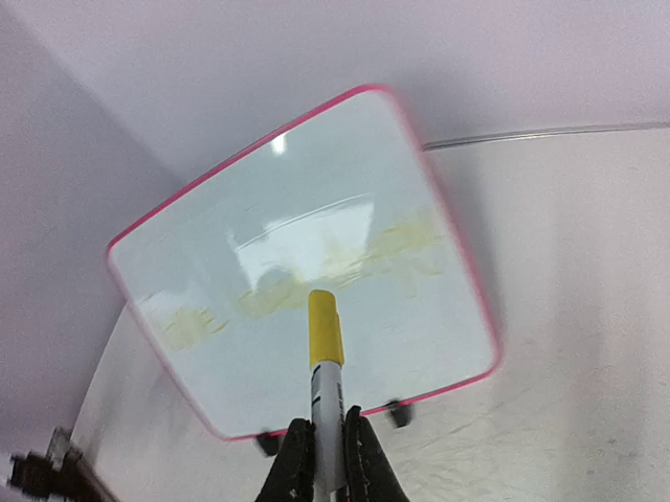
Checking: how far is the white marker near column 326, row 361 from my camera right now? 12.0 centimeters
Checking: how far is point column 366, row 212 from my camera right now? 27.7 centimeters
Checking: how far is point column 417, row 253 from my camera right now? 27.7 centimeters
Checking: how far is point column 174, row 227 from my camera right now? 32.9 centimeters
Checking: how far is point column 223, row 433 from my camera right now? 40.8 centimeters
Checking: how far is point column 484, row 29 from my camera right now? 37.5 centimeters
